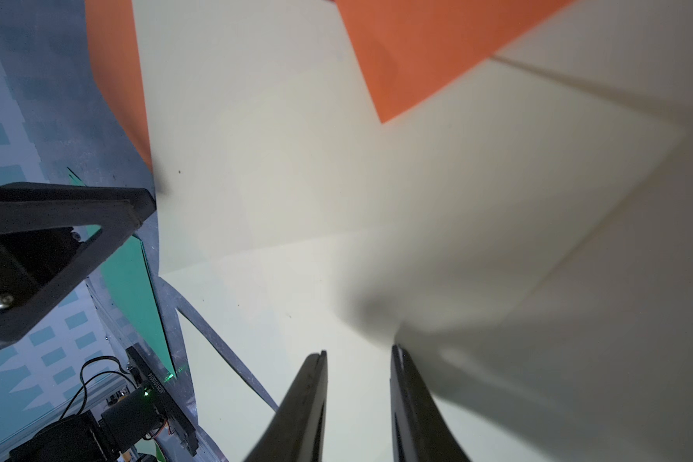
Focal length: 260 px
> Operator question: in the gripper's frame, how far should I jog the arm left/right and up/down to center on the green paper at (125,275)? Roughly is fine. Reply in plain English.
To center the green paper at (125,275) on the tool axis, the gripper moves 27 centimeters left and 10 centimeters down.
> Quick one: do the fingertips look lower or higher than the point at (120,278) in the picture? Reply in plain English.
The fingertips are lower in the picture.
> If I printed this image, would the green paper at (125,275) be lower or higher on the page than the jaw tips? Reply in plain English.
The green paper at (125,275) is higher in the image.
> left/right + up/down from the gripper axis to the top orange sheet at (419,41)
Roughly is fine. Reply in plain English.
The alignment correction needed for the top orange sheet at (419,41) in the tool frame is 1 centimeter right and 10 centimeters up.
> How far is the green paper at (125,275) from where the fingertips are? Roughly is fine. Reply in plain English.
Straight-line range from the fingertips to the green paper at (125,275): 34 centimeters.
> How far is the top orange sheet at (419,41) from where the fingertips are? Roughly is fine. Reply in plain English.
Straight-line range from the fingertips to the top orange sheet at (419,41): 10 centimeters.
